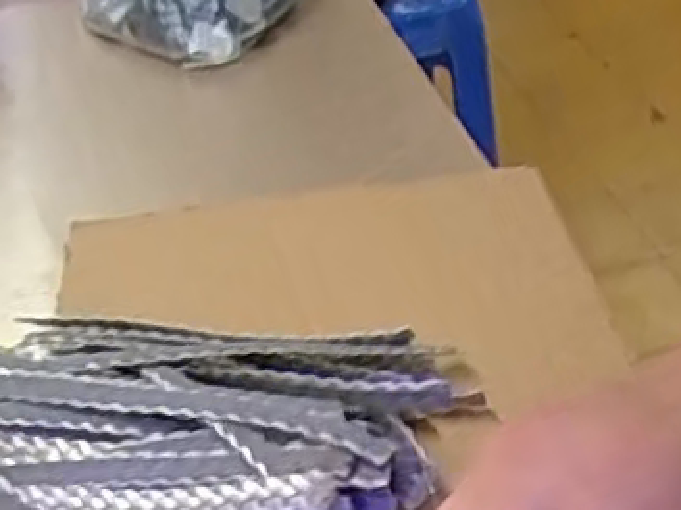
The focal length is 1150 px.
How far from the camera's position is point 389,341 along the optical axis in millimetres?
491

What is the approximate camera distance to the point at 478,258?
1.832ft

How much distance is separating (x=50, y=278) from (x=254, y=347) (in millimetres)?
164

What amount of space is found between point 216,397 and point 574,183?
59.16 inches

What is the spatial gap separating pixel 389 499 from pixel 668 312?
4.138 ft

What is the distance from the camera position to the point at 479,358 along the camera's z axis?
50.2 centimetres

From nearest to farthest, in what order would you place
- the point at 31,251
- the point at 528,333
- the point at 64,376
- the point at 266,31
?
the point at 64,376
the point at 528,333
the point at 31,251
the point at 266,31

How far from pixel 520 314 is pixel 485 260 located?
0.042 m

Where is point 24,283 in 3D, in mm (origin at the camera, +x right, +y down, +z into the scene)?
(-162, 15, 584)

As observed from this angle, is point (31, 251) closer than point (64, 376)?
No

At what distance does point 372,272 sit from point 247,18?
0.280 metres

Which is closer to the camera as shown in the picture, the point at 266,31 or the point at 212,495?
the point at 212,495

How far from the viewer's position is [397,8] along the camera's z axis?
1.442 meters

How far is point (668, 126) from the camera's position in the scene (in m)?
1.980

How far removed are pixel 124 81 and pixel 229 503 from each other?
425mm

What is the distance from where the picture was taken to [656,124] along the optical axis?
1.972 metres

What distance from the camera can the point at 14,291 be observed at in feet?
1.895

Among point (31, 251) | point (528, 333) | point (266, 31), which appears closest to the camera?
point (528, 333)

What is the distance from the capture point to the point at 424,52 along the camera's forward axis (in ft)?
4.774

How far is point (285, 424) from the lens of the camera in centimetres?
41.1

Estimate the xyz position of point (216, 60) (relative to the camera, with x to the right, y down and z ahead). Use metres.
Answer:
(-0.082, -0.127, 0.755)

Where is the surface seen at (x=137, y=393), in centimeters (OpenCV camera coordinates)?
(-7.6, 5.2, 42.3)
